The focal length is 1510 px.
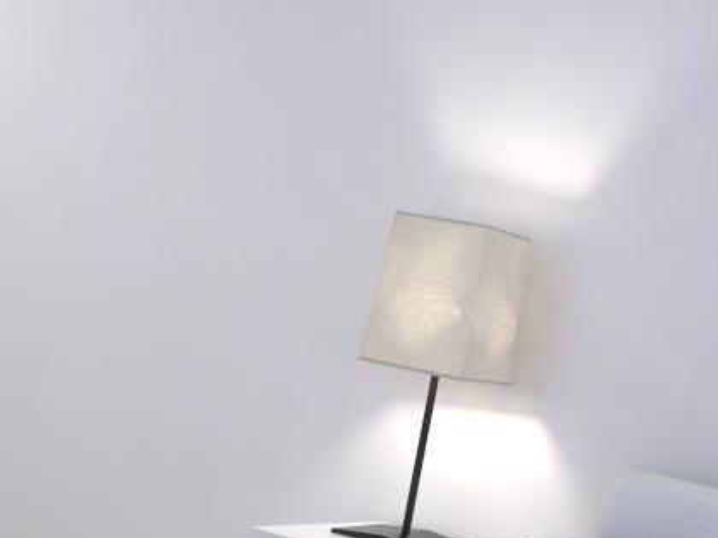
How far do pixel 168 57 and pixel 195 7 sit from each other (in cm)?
13

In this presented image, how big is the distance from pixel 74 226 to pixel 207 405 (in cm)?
58

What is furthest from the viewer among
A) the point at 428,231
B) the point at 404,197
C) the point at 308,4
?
the point at 308,4

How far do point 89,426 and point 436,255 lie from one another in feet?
3.69

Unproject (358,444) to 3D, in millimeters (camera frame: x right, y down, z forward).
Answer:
(0, 348, 3009)

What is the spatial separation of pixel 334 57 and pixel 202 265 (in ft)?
1.74

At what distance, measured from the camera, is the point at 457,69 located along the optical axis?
9.80ft

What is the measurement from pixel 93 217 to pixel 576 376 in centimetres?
128

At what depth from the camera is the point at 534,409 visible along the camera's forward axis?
279cm

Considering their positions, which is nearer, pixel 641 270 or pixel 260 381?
pixel 641 270

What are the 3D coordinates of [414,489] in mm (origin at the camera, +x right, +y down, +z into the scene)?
(100, 395, 2716)

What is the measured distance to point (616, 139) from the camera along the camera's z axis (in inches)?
109

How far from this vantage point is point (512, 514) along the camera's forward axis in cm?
279

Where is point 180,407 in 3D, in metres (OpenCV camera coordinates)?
(-0.38, 0.29, 3.28)

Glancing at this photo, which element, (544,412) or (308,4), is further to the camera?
(308,4)

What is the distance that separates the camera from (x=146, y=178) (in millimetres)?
3420

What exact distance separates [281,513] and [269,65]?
941 millimetres

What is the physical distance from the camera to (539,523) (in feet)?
9.05

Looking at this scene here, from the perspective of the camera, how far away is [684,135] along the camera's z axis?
2686 millimetres

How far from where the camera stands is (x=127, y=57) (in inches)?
138

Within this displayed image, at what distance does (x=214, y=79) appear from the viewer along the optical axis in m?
3.34

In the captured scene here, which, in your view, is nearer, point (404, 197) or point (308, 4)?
point (404, 197)

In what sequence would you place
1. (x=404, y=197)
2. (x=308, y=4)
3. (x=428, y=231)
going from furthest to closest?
(x=308, y=4) > (x=404, y=197) > (x=428, y=231)
